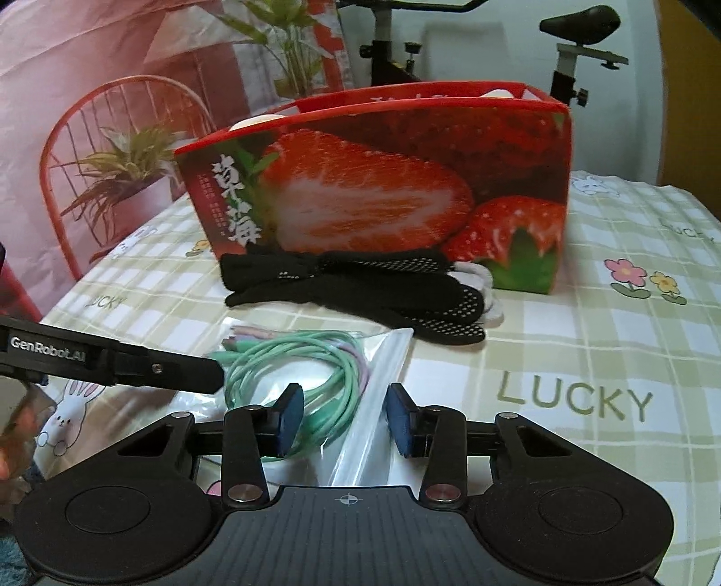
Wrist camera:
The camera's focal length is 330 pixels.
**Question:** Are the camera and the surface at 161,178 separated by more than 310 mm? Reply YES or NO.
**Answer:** YES

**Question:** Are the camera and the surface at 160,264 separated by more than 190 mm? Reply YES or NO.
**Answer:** YES

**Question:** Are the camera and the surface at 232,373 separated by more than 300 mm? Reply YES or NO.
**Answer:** NO

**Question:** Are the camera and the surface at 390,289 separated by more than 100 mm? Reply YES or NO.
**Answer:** YES

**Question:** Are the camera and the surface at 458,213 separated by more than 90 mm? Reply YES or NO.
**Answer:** YES

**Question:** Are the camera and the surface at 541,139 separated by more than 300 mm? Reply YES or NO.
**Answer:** NO

